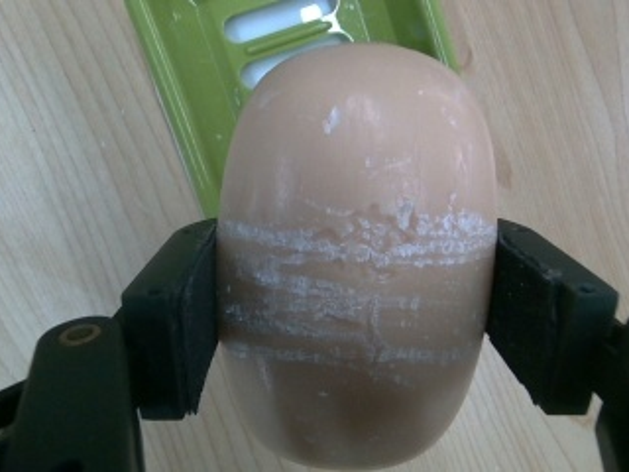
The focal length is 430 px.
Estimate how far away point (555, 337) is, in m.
0.070
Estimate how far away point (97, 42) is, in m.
0.160
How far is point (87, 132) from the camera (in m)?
0.162
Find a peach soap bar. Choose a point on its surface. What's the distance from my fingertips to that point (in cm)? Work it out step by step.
Where the fingertips would meet: at (359, 260), depth ≈ 11.2 cm
Peach soap bar: at (356, 246), depth ≈ 6.9 cm
Forward = object depth - fingertip depth = 6.9 - 11.2 = -4.3 cm
Right of the fingertips ≈ -0.4 cm
Down from the fingertips ≈ -0.5 cm
Straight-line distance = √(forward² + right² + down²) = √((-4.3)² + (-0.4)² + (-0.5)²) = 4.3 cm
